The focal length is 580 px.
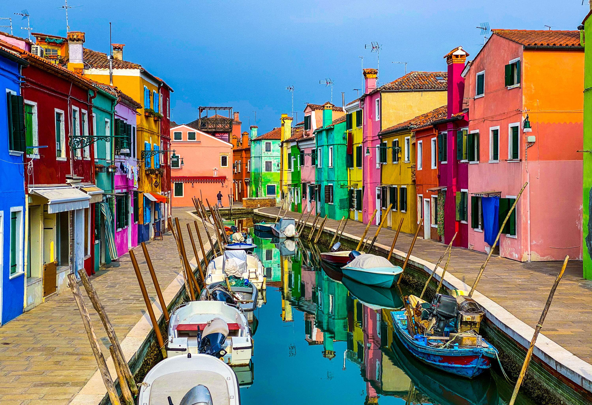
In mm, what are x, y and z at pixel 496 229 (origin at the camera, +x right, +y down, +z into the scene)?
(7160, 946, 20688)

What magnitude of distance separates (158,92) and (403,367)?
2390cm

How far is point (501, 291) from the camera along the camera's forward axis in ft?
49.1

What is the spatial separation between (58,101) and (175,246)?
1322cm

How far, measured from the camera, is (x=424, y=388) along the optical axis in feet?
39.4

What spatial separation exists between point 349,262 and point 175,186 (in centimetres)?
4030

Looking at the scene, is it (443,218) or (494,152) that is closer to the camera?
(494,152)

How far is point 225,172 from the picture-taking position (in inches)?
2405

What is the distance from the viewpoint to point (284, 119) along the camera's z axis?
189 ft

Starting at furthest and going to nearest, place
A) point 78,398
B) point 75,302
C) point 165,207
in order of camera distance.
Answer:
point 165,207 > point 75,302 > point 78,398

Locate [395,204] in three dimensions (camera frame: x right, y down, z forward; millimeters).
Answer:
(5753, 120, 33594)

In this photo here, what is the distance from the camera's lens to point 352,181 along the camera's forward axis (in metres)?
40.8

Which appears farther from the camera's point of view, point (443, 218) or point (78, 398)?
point (443, 218)

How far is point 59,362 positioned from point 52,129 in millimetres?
7476

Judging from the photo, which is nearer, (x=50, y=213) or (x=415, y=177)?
(x=50, y=213)

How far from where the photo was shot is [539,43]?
19.5 m

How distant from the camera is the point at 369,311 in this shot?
1878 centimetres

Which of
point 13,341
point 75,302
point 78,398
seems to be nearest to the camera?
point 78,398

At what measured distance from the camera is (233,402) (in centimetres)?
817

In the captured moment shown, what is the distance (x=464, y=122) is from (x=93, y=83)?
14.5 m

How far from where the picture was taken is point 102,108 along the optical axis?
20.5 m

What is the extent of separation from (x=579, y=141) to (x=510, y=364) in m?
11.1

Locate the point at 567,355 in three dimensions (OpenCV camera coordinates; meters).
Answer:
(4.41, 2.48, 9.41)
